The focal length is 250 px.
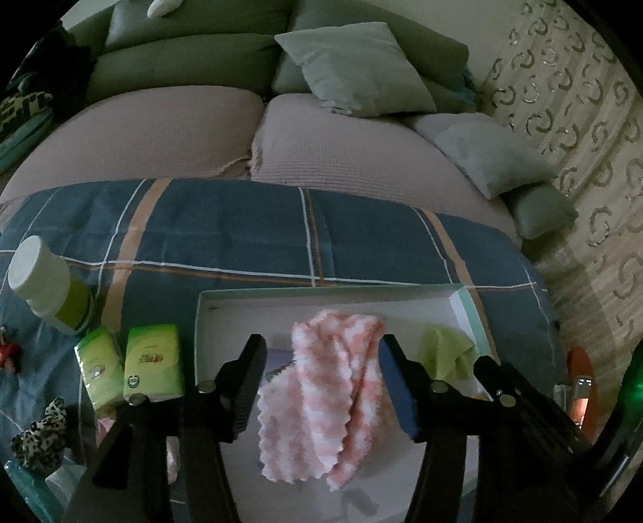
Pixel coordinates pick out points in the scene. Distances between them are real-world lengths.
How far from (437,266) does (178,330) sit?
0.309 m

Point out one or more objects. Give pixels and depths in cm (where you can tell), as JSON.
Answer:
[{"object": "leopard scrunchie", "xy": [40, 439]}, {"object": "fluffy pink-and-white sock", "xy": [334, 398], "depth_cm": 15.0}, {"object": "lime-green cloth", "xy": [442, 354], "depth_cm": 21.0}, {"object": "white-capped jar", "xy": [48, 290]}, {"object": "patterned curtain", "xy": [583, 121]}]

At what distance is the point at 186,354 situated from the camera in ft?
0.561

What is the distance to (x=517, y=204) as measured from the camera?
53.6cm

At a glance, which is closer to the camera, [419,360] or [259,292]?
[259,292]

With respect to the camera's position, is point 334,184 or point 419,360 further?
point 334,184

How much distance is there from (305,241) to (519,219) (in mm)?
671

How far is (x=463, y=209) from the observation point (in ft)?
1.462

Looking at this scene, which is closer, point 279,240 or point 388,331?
point 388,331

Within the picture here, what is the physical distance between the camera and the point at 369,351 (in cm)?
16.6

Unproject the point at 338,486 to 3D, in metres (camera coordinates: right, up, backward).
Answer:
(0.013, -0.151, -0.130)

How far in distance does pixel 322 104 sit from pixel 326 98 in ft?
0.081

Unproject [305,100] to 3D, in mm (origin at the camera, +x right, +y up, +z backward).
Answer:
(-43, 501, -571)

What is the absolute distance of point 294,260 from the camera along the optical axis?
0.249 metres

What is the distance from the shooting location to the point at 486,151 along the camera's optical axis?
1.531 ft

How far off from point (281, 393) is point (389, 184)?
1.246 feet

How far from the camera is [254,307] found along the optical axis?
0.206 m

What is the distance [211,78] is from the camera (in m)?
0.524
